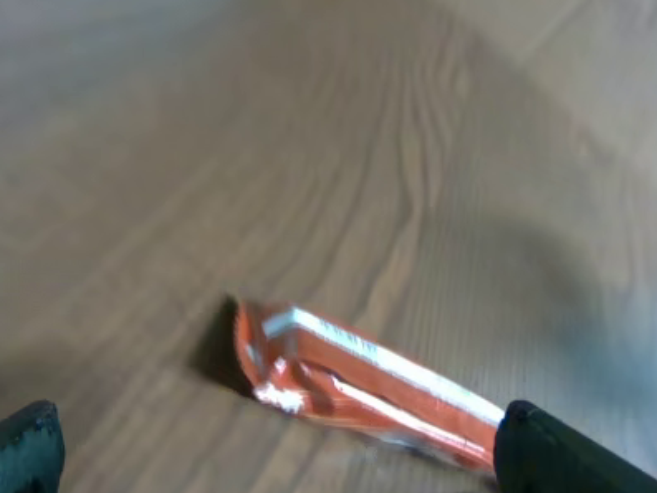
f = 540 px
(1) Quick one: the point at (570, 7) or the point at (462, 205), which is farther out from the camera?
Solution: The point at (570, 7).
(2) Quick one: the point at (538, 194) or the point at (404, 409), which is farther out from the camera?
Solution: The point at (538, 194).
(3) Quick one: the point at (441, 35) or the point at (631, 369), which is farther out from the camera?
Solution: The point at (441, 35).
